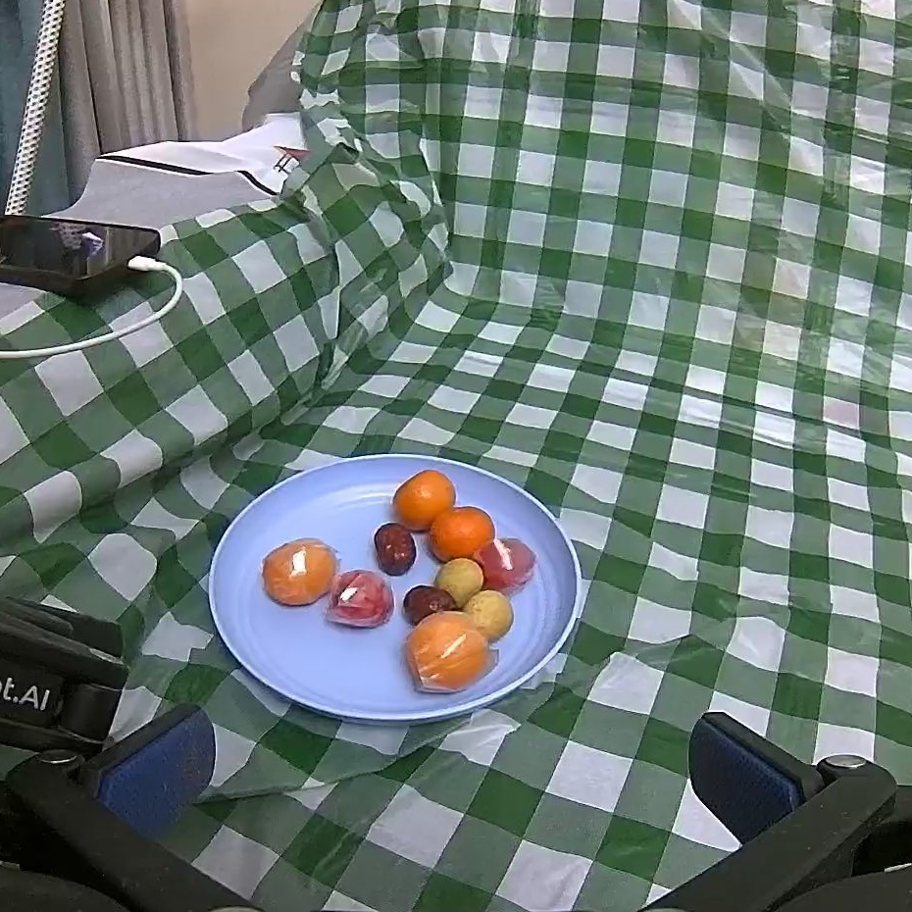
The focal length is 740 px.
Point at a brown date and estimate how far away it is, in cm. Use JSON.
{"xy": [396, 546], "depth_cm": 41.0}
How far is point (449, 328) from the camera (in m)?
0.639
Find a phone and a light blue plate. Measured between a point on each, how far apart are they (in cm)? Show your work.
Phone: at (53, 254), depth ≈ 37.1 cm
Light blue plate: at (341, 671), depth ≈ 36.4 cm
Difference in the image plane ≈ 30.1 cm
Depth difference = 37.1 − 36.4 = 0.7 cm
Straight-line distance = √(difference in the image plane² + depth difference²) = √(30.1² + 0.7²) = 30.1 cm
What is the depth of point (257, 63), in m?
0.870
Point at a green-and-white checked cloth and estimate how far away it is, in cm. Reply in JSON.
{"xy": [827, 268], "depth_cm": 55.7}
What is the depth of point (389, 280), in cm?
58.2
